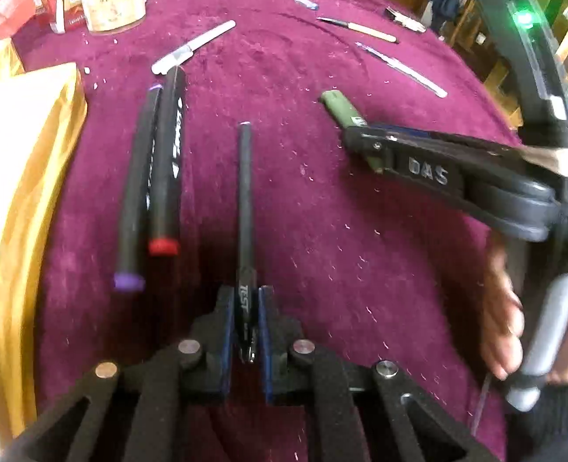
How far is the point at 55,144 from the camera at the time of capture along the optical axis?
111mm

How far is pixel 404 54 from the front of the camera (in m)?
0.323

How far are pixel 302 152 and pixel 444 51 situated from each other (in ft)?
1.715

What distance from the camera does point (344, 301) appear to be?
138 millimetres

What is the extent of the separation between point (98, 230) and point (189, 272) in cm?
5.7

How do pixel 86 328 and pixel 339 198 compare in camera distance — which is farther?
pixel 339 198

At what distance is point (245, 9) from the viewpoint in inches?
11.04

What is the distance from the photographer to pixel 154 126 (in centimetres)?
14.4

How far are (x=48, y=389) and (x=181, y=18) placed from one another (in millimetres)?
383

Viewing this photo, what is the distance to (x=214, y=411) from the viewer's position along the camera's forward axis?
0.330 feet

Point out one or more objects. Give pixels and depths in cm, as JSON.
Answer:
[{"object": "gold box", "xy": [34, 181], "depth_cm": 9.3}, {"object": "green lighter", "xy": [340, 106], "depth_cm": 19.3}, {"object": "purple cloth", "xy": [302, 243], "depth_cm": 14.7}, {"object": "thin black pen", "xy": [244, 198], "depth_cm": 14.5}]

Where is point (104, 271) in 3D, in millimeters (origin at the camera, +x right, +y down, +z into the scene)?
(-90, 21, 114)

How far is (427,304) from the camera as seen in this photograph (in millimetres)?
150

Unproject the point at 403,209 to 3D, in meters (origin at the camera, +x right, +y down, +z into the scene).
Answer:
(0.084, -0.014, 0.176)

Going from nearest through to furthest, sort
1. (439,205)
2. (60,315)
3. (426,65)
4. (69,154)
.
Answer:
(60,315)
(69,154)
(439,205)
(426,65)

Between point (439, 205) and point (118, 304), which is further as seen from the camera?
point (439, 205)

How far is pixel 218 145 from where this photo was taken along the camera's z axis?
0.163 metres

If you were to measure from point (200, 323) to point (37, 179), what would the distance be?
11.5 cm
